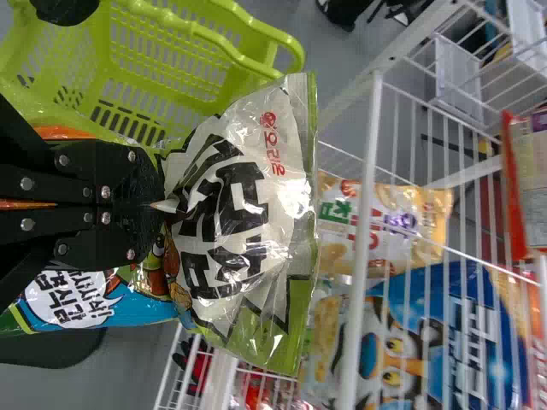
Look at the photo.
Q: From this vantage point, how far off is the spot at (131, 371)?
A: 1.020 meters
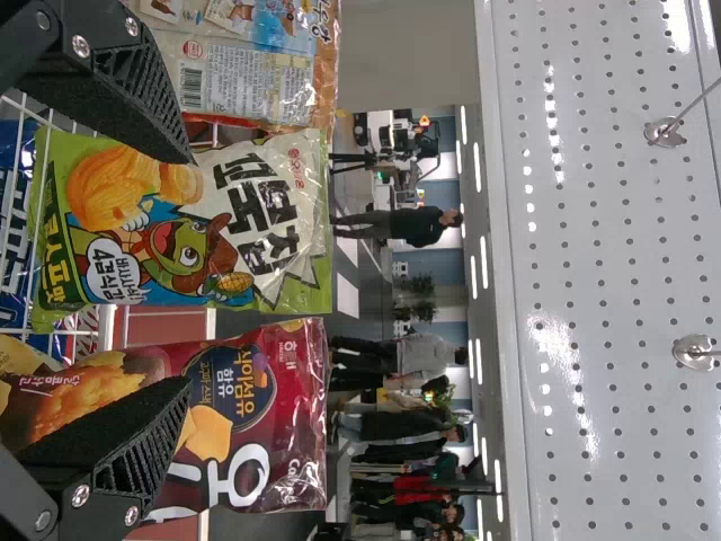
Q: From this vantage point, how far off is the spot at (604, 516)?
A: 0.317 meters
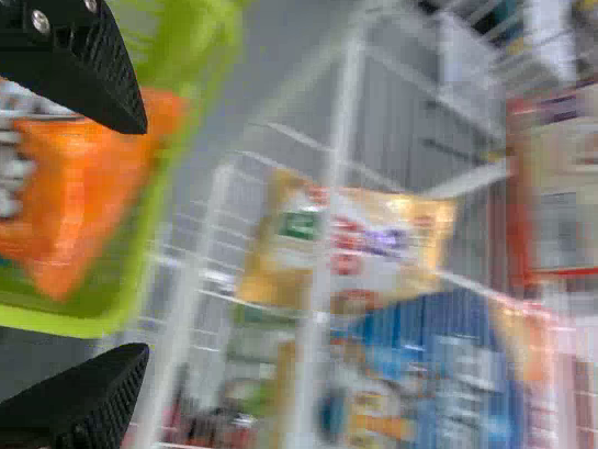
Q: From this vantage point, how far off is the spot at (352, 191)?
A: 0.556 meters
